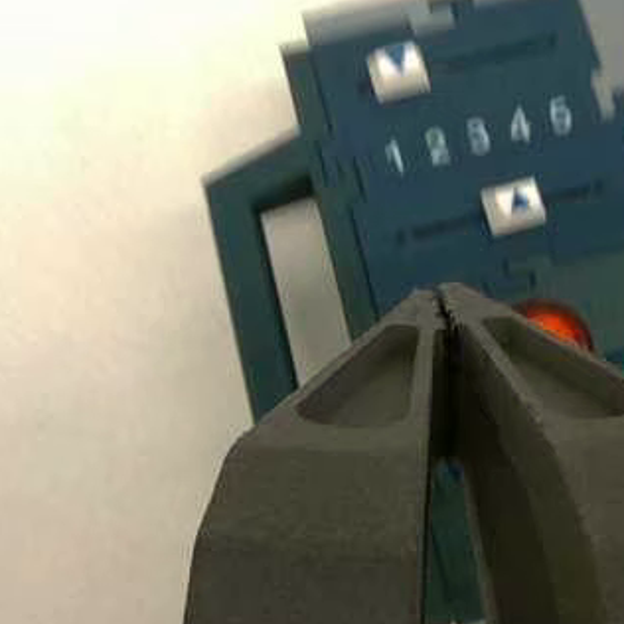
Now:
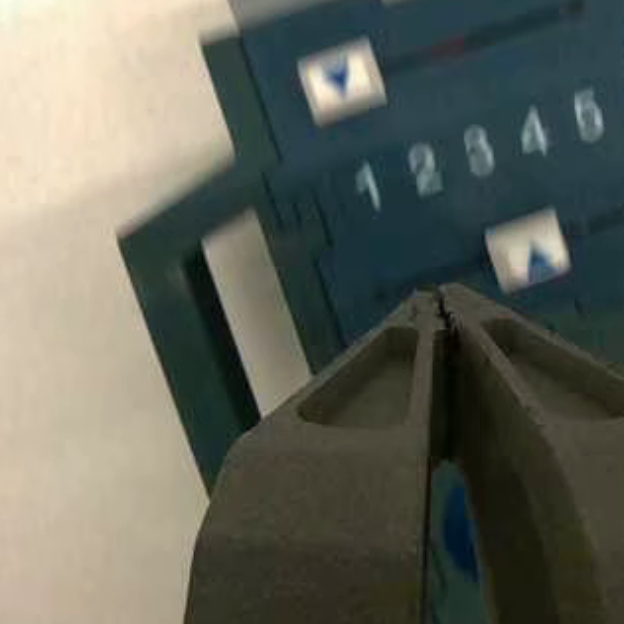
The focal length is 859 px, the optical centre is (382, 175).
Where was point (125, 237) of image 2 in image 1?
[208, 185]
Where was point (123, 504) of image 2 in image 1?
[156, 496]
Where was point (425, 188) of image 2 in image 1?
[437, 160]
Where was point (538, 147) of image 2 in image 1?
[522, 136]
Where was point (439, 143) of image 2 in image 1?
[448, 128]
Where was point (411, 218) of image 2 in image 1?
[426, 181]
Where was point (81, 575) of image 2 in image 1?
[108, 565]
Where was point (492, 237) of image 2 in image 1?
[487, 196]
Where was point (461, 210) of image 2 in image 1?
[463, 177]
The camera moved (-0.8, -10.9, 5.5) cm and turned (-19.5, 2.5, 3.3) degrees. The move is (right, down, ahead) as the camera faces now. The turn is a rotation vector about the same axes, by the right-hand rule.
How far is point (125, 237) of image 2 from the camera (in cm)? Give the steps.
Same point in image 1: (208, 185)
Lens distortion: small
Without the rotation = (208, 185) rotated by (19.5, -2.5, -3.3) degrees = (150, -107)
Shift in y = -107 - 237 = -344 px
Pixels from centre = -107 - 175 = -282 px
Depth = (focal length × move down - pixels from centre × move ahead) / shift = (859 × (-10.9) - (-282) × 5.5) / (-344) = (-9363.1 - (-1551)) / (-344) = -7812.1 / (-344) = 22.7 cm
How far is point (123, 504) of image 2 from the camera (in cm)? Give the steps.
Same point in image 1: (156, 496)
Lens distortion: small
Without the rotation = (156, 496) rotated by (19.5, -2.5, -3.3) degrees = (141, 204)
Shift in y = 204 - 504 = -300 px
Pixels from centre = 204 - 175 = 29 px
Depth = (focal length × move down - pixels from centre × move ahead) / shift = (859 × (-10.9) - 29 × 5.5) / (-300) = (-9363.1 - 159.5) / (-300) = -9522.6 / (-300) = 31.7 cm
